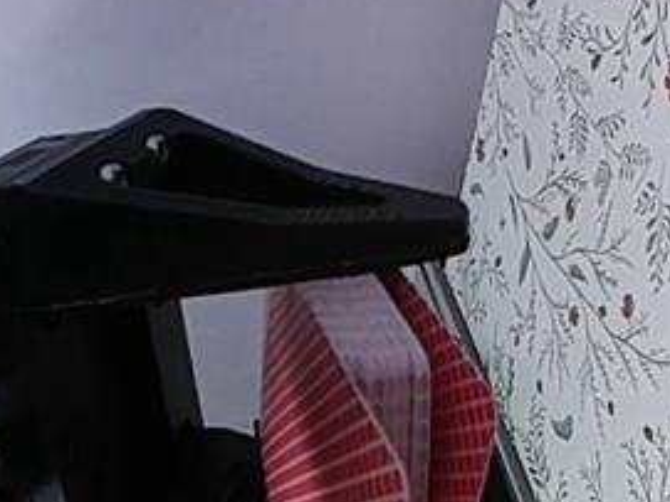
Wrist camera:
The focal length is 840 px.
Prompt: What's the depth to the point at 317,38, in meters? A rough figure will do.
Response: That's 0.62 m.

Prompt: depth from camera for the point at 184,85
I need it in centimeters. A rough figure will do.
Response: It's 63 cm away.

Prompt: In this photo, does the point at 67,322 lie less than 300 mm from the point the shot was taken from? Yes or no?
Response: Yes

